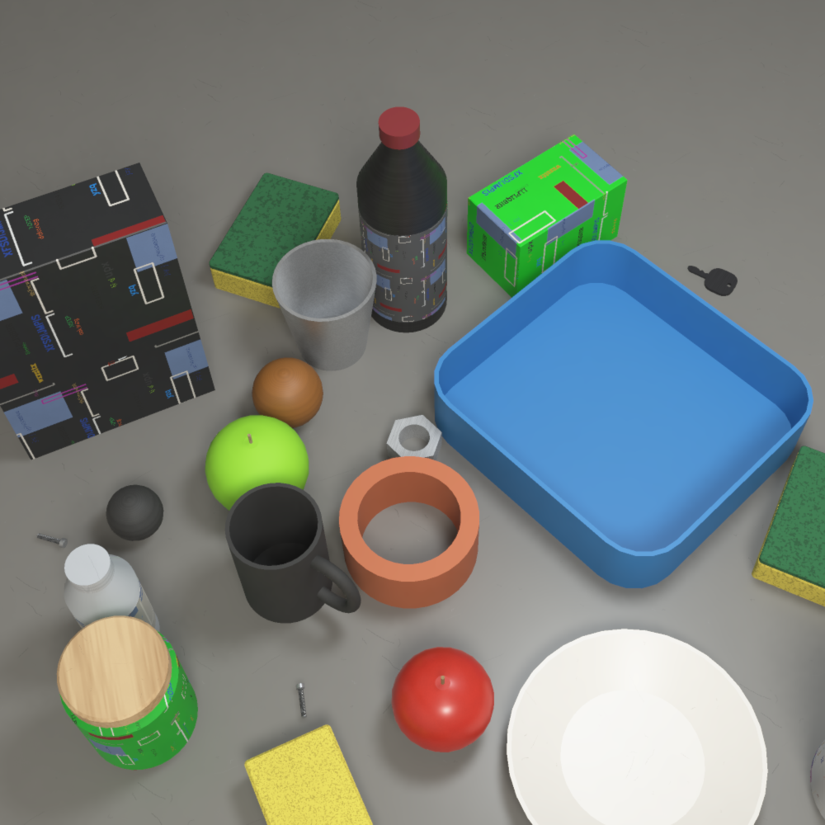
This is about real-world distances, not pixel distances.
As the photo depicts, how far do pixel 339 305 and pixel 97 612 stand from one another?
0.349m

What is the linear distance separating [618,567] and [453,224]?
37.2 cm

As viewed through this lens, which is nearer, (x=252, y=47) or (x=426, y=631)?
(x=426, y=631)

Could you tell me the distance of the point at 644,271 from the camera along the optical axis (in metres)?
1.028

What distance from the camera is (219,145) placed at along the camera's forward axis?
1.175m

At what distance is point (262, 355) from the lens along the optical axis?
41.13 inches

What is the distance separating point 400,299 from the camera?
3.331ft

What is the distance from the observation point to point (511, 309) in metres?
1.008

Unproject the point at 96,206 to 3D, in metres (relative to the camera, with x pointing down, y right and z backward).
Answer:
(-0.142, -0.219, -0.857)

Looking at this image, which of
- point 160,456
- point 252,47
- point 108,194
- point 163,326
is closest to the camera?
point 108,194

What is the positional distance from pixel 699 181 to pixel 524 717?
0.542 meters

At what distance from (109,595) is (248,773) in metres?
0.151

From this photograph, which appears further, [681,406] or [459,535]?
[681,406]

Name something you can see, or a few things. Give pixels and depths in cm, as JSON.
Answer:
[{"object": "sponge", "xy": [271, 234], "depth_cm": 107.0}, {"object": "mug", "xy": [279, 539], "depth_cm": 94.0}]

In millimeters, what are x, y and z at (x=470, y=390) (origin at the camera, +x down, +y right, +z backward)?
(-18, 48, -1018)

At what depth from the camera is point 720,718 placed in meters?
0.858

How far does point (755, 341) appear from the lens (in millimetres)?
974

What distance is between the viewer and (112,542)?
95.5 centimetres
